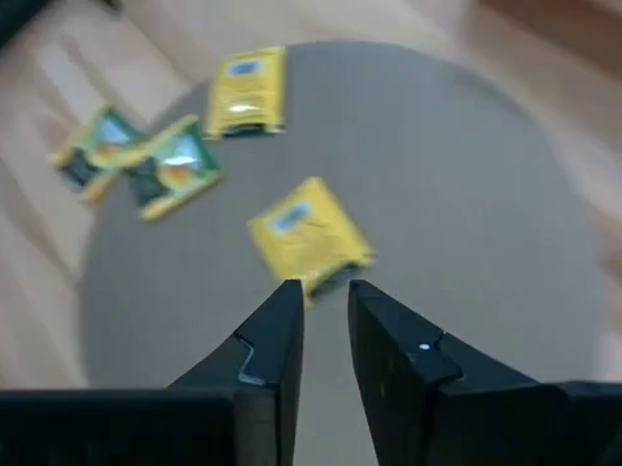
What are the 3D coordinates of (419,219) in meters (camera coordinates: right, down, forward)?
(0.074, -0.009, 0.293)

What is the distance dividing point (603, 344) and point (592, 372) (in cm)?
1.7

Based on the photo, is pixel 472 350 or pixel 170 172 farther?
pixel 170 172

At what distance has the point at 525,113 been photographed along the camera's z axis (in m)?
0.294

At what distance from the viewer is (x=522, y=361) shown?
259 mm

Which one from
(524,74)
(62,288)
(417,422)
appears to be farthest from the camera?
(62,288)

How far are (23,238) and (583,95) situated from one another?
0.461m

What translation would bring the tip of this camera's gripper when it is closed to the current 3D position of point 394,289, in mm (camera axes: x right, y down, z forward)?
(50, 19, 176)

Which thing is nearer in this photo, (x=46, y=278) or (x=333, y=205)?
(x=333, y=205)

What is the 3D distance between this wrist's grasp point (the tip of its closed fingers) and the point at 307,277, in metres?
0.188

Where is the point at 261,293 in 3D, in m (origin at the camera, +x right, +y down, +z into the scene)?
(-0.037, 0.044, 0.306)

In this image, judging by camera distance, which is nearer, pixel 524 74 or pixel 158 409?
pixel 158 409

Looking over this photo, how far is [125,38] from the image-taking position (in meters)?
0.397

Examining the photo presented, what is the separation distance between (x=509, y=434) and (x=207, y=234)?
300 mm

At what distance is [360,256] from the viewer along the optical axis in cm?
29.1

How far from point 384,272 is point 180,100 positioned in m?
0.230

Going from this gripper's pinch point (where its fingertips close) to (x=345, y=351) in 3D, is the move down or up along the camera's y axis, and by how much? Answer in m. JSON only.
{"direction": "down", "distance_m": 0.061}

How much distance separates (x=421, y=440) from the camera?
66 millimetres

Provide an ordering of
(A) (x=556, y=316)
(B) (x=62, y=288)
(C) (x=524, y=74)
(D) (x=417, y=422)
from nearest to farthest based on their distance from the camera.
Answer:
(D) (x=417, y=422)
(A) (x=556, y=316)
(C) (x=524, y=74)
(B) (x=62, y=288)

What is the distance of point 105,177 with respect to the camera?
362 mm

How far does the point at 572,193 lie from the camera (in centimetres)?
27.5

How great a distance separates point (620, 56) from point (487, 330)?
7.57 inches

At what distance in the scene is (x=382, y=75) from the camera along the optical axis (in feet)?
1.065

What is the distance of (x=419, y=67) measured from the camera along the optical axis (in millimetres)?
320

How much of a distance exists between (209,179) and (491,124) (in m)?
0.214

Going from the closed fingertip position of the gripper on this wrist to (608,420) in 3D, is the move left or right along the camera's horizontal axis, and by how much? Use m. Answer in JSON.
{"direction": "right", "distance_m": 0.019}

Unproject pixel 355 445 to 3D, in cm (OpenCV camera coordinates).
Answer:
(2.8, 13.6, 26.8)
